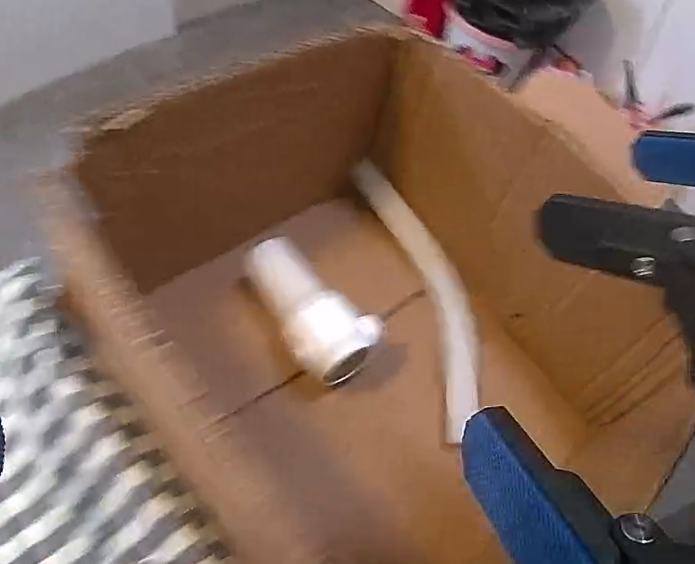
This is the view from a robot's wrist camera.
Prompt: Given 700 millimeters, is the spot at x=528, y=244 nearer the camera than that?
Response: Yes.

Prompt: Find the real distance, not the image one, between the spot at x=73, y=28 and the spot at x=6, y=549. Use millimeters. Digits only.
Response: 1192

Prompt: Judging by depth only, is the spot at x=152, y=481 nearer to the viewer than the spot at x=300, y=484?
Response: Yes.

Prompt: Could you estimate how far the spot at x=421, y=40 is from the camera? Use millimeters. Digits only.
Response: 328

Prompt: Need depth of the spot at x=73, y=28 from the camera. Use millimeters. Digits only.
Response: 1060

